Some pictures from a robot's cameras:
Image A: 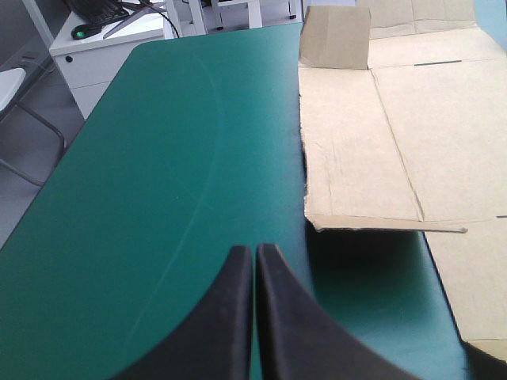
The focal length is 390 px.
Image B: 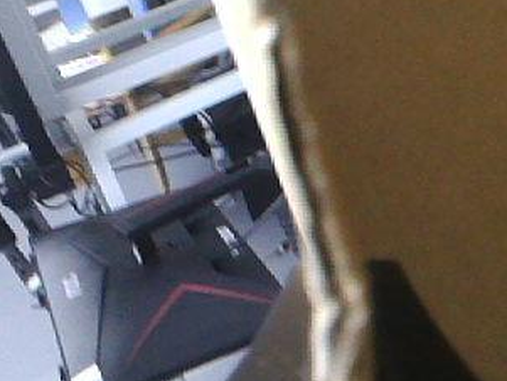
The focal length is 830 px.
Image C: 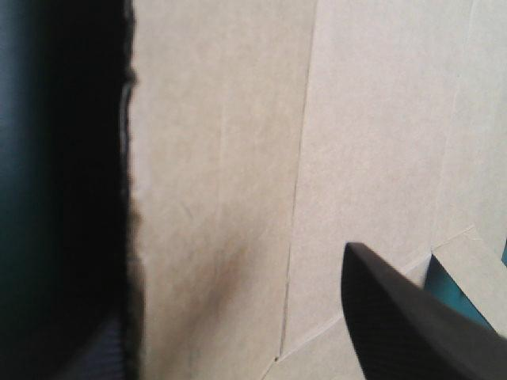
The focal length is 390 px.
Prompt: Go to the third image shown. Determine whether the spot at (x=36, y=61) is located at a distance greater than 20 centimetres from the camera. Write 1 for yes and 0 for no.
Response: 0

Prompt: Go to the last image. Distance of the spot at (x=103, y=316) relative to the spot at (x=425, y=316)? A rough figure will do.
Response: 6 centimetres

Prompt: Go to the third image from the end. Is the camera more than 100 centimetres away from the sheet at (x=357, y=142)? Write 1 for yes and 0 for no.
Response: 0

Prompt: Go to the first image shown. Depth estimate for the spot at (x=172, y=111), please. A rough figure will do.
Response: I'd say 54 centimetres.

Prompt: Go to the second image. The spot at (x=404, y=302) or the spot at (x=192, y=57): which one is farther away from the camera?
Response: The spot at (x=192, y=57), I'd say.

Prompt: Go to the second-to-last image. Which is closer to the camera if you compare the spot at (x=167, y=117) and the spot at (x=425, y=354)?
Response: The spot at (x=425, y=354) is closer.

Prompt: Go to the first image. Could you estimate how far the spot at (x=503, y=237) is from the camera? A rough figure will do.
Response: About 32 centimetres.

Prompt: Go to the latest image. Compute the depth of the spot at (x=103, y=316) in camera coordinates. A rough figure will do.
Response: Close to 8 centimetres.

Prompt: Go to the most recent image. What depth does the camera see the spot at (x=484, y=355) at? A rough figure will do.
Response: Its depth is about 6 centimetres.

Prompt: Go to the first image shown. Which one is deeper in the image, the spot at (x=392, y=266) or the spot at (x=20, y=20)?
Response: The spot at (x=20, y=20) is further.

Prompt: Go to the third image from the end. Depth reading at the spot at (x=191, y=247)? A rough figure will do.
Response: Approximately 35 centimetres.

